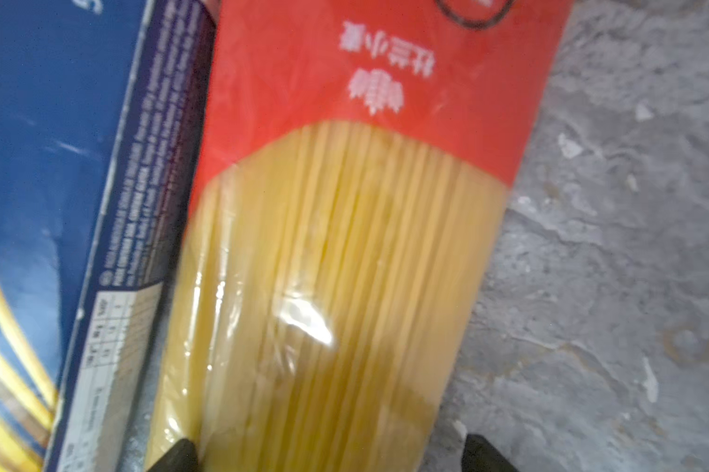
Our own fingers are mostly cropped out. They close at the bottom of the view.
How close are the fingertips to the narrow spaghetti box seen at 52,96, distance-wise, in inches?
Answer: about 4.2 in
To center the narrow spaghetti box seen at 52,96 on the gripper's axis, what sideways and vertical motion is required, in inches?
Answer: 2.2 in to the left, 3.5 in up
